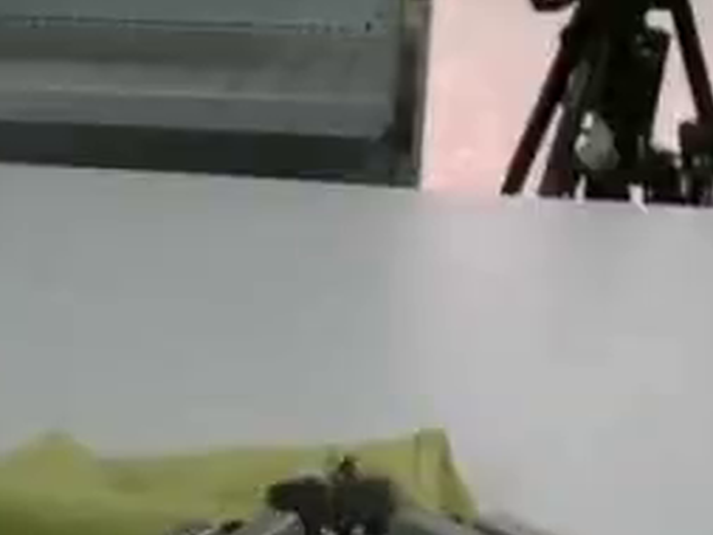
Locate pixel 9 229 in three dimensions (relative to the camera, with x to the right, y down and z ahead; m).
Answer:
(-0.183, -0.020, 0.484)

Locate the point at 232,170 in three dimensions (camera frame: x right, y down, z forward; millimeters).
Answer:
(-185, -142, 1378)

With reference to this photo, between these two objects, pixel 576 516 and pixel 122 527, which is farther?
pixel 576 516

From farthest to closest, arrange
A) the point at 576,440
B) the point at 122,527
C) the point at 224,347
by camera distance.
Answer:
the point at 224,347
the point at 576,440
the point at 122,527

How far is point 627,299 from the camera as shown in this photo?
43.4 cm

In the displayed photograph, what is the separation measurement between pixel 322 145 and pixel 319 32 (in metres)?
0.156

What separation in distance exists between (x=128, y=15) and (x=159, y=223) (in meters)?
0.928

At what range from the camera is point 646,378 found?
368 millimetres

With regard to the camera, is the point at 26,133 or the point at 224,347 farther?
the point at 26,133

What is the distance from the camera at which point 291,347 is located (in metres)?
0.380

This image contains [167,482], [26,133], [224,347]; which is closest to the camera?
[167,482]

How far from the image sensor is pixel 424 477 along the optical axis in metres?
0.289

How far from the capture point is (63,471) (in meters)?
0.283

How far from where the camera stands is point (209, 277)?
0.438 meters

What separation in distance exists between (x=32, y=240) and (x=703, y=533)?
0.341m

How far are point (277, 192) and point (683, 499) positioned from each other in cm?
31.2

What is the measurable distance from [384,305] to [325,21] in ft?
3.163

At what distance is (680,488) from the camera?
0.305 metres

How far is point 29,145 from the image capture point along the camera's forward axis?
138.1cm

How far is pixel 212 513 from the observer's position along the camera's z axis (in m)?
0.271

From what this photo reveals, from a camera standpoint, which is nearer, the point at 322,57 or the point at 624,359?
the point at 624,359

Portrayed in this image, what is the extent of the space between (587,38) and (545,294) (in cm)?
70.3

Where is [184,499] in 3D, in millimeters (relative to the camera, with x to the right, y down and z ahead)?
(-52, 69, 274)
